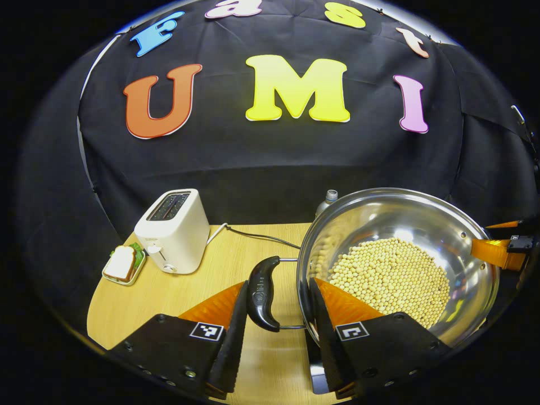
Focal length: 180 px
How far is the spot at column 236, row 238 to the wooden table at column 179, row 292? Answer: about 240 mm
The wooden table at column 179, row 292 or the spot at column 242, row 255: which one is farther away from the camera? Answer: the spot at column 242, row 255
Depth estimate for the spot at column 236, row 238, please. Answer: about 505 mm
distance camera the spot at column 232, row 267 Answer: about 407 mm
Determine whether the spot at column 407, row 125 is positioned at a distance of less than 300 mm from the camera. Write 1 for yes and 0 for no. Answer: 0
Between the spot at column 332, row 254 and the spot at column 407, row 125, how far is it? Answer: about 686 mm
what is distance between the spot at column 302, row 273 and the spot at column 191, row 180 Answer: about 565 mm
Range to the spot at column 332, row 254? Answer: about 206 mm
